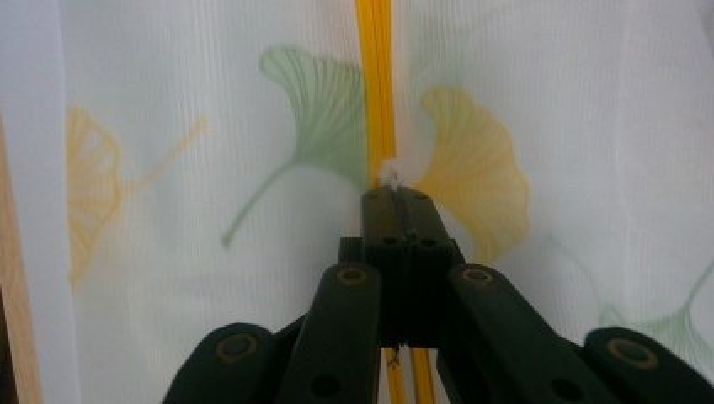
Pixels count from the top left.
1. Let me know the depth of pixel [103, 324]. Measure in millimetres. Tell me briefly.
Maybe 94 mm.
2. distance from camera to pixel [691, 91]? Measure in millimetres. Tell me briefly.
About 128 mm from the camera.
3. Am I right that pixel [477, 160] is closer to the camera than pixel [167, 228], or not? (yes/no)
no
